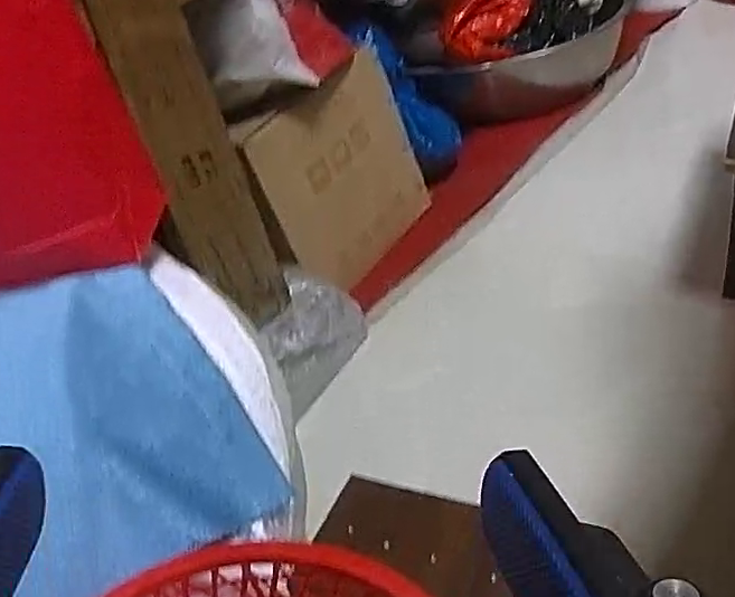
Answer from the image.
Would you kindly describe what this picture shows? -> The picture shows a cluttered indoor area with a cardboard box, a wooden post, plastic bags and a large metal basin along a pale floor, with light blue and red material on the left and the rim of a red basket at the bottom between two blue-and-black gripper fingers.
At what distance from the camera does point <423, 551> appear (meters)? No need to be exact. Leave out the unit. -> 0.44
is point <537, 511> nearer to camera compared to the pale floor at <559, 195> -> Yes.
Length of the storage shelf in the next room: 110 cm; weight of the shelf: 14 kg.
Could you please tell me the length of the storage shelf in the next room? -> The storage shelf in the next room is 110 cm long.
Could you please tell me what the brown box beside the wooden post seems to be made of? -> It seems to be made of cardboard.
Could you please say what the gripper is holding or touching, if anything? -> The gripper does not appear to be holding anything, as its fingers are wide apart.
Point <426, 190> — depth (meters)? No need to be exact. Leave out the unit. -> 1.18
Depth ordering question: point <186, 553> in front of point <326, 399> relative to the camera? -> Yes.
